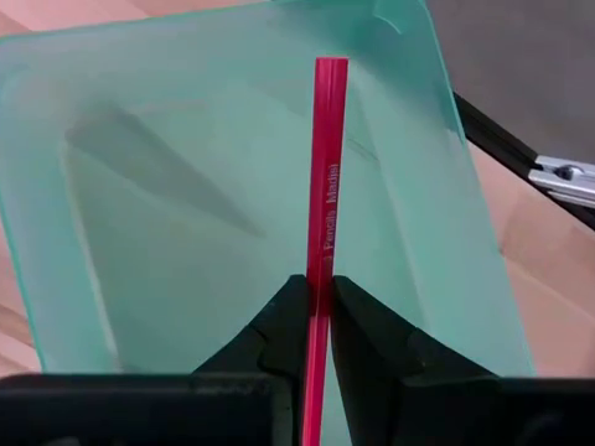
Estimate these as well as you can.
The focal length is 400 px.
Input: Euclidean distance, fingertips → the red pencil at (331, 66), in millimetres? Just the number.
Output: 58
